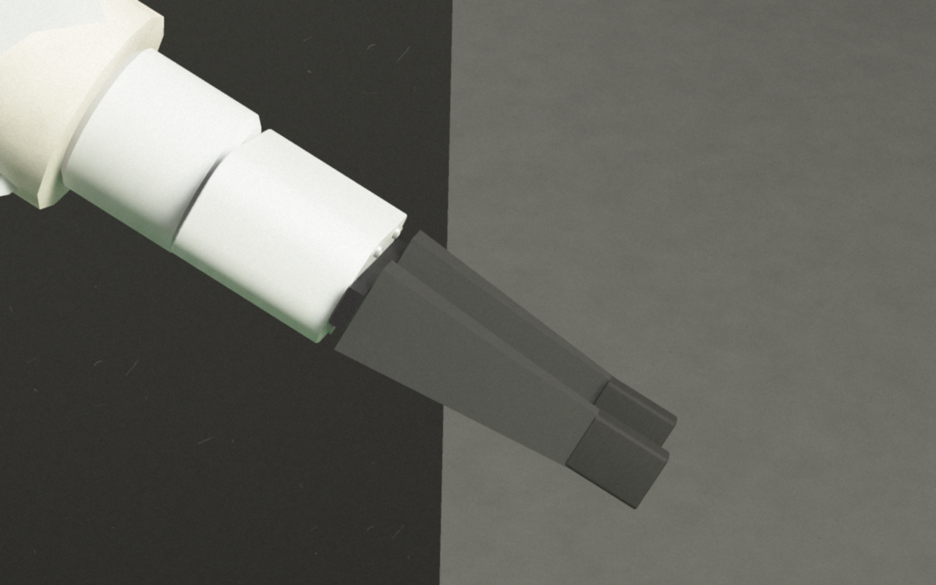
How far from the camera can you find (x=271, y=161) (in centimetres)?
73.4

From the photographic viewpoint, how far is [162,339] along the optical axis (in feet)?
4.502

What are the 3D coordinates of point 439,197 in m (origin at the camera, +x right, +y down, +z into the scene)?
(-0.018, -0.059, 1.409)

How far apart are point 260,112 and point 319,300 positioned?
2.045 feet

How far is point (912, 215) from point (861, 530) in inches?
28.23

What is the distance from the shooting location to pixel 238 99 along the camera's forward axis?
131.3 centimetres

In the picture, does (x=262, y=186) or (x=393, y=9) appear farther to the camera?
(x=393, y=9)

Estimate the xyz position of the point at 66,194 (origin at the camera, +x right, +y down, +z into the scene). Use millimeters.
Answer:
(-230, -56, 1295)

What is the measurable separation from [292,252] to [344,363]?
0.731 metres

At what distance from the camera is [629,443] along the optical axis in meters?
0.719

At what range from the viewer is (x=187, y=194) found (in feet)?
2.377

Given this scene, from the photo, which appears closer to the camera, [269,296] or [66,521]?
[269,296]

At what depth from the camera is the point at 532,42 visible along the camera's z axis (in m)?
3.457

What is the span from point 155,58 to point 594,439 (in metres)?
0.190

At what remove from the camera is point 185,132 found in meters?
0.726

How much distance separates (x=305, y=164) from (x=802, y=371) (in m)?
1.989

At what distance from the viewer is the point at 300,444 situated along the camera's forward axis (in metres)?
1.458

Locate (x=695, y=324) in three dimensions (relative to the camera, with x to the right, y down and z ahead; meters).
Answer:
(0.279, 0.039, 2.772)

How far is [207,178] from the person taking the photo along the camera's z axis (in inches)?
28.52

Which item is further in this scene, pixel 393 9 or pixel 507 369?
pixel 393 9
